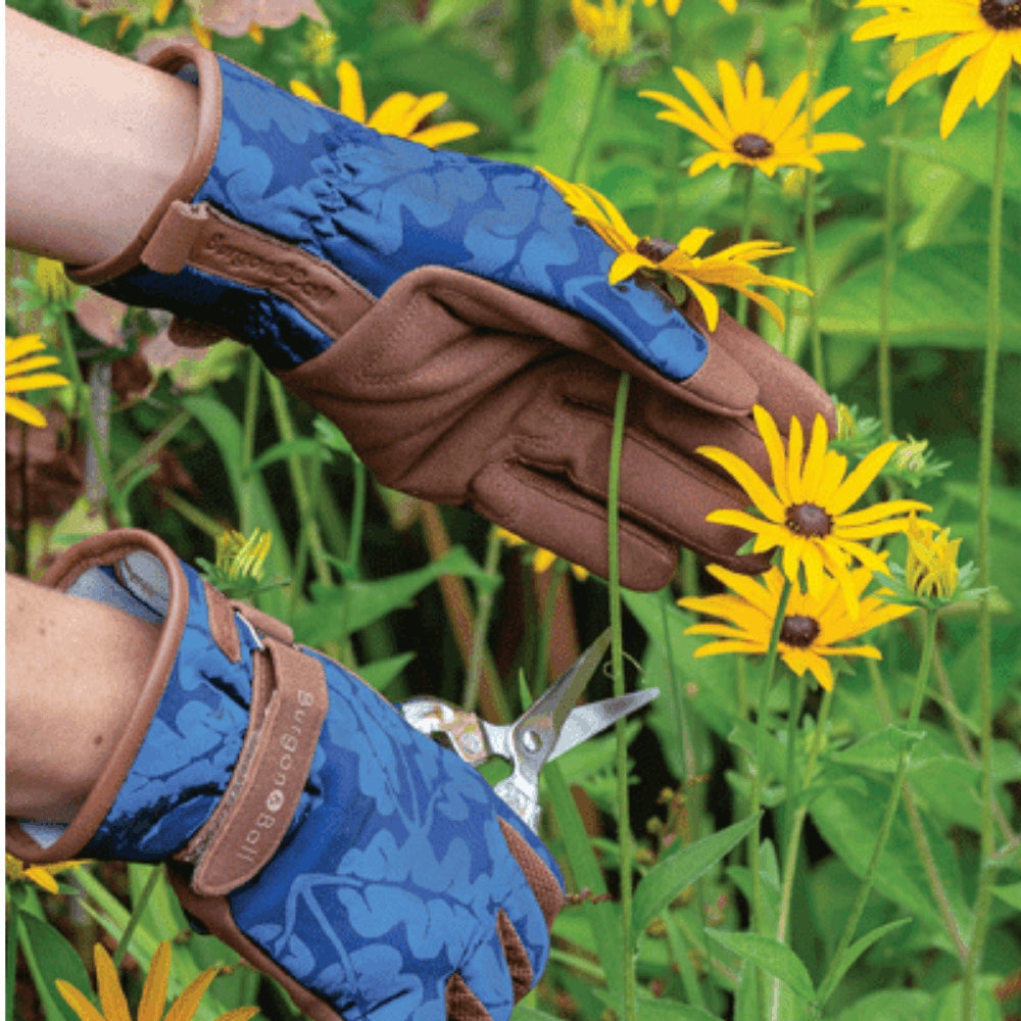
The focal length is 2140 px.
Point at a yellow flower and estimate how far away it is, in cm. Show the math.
Location: (677, 254)
Opposite edges: (538, 168), (808, 293)
Apparent size = √((808 - 538)² + (293 - 168)²) = 298 px
Actual size ≈ 9.0 cm
Distance = focal length · actual size / apparent size = 2140 · 9.0 / 298 = 64.6 cm
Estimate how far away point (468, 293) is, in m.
0.684
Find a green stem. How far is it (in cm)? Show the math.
Location: (887, 813)
Opposite edges: (820, 1006), (933, 611)
Apparent size = √((933 - 820)² + (1006 - 611)²) = 411 px
Actual size ≈ 12.1 cm
Distance = focal length · actual size / apparent size = 2140 · 12.1 / 411 = 63.0 cm
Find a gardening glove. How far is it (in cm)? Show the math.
Location: (454, 328)
Opposite edges: (153, 62), (745, 501)
Apparent size = √((745 - 153)² + (501 - 62)²) = 737 px
Actual size ≈ 23.9 cm
Distance = focal length · actual size / apparent size = 2140 · 23.9 / 737 = 69.4 cm
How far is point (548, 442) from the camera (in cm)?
73.2
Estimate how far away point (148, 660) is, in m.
0.606
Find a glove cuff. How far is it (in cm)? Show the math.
Location: (193, 167)
Opposite edges: (97, 286), (213, 55)
Apparent size = √((213 - 97)² + (286 - 55)²) = 258 px
Actual size ≈ 8.0 cm
Distance = focal length · actual size / apparent size = 2140 · 8.0 / 258 = 66.4 cm
